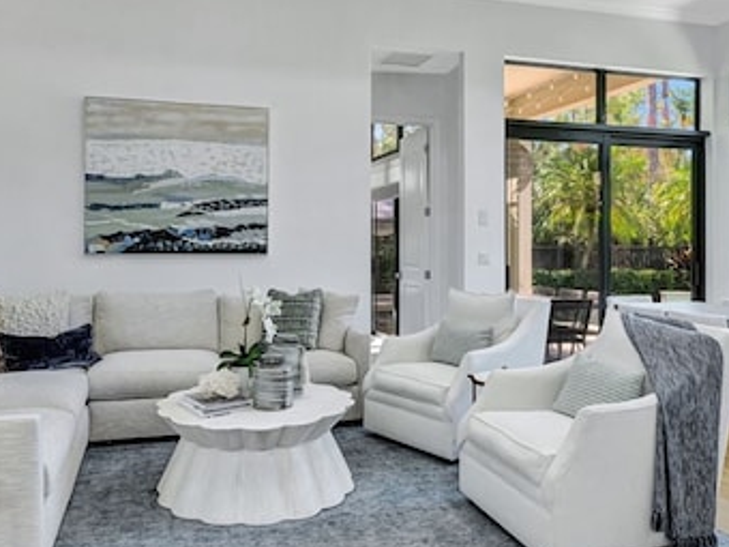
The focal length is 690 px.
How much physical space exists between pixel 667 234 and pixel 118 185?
5.02m

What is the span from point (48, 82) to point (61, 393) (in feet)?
8.02

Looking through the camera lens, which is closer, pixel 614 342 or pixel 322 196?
pixel 614 342

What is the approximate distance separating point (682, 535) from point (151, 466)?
2.64 metres

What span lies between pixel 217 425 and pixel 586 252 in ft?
14.4

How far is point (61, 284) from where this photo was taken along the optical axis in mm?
4812

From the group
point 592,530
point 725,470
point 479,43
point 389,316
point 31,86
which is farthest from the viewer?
point 389,316

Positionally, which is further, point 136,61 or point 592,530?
point 136,61

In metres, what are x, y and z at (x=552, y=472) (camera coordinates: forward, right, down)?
(2.59, 0.70, 0.74)

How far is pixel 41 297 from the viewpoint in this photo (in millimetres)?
4358

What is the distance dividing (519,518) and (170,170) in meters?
3.46

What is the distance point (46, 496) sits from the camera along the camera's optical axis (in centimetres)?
252

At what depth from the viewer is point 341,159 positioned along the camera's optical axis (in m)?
5.41

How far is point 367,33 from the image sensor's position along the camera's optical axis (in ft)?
17.8

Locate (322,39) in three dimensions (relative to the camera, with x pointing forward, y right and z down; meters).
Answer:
(5.31, -0.33, -1.84)

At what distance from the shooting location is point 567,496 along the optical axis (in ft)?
8.42

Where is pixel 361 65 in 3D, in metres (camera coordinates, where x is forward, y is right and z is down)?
(5.41, -0.03, -1.67)

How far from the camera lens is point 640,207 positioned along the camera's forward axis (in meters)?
6.51

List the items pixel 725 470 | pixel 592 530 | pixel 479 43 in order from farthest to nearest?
pixel 479 43, pixel 725 470, pixel 592 530

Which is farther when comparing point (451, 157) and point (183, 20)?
point (451, 157)

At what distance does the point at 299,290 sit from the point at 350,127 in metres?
1.37

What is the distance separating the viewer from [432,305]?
6.38 m

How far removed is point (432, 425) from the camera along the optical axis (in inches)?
155
